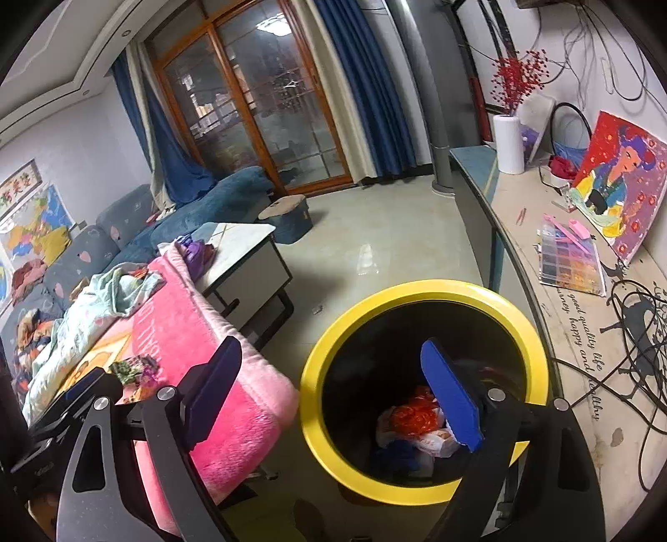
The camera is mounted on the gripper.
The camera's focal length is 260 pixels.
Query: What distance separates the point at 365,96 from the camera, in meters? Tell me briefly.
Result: Looking through the camera, the point at 365,96 is about 1.490 m away.
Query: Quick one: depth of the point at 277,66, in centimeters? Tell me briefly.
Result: The point at 277,66 appears at a camera distance of 171.0 cm.
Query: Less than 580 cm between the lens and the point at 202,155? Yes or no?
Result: yes
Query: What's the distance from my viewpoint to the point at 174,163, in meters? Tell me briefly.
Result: Looking through the camera, the point at 174,163 is about 2.125 m away.
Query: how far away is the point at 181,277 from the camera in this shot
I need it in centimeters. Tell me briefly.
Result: The distance from the camera to the point at 181,277 is 59.2 cm.
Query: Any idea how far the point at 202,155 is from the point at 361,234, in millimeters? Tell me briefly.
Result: The 3D distance between the point at 202,155 and the point at 361,234 comes to 2167 mm.
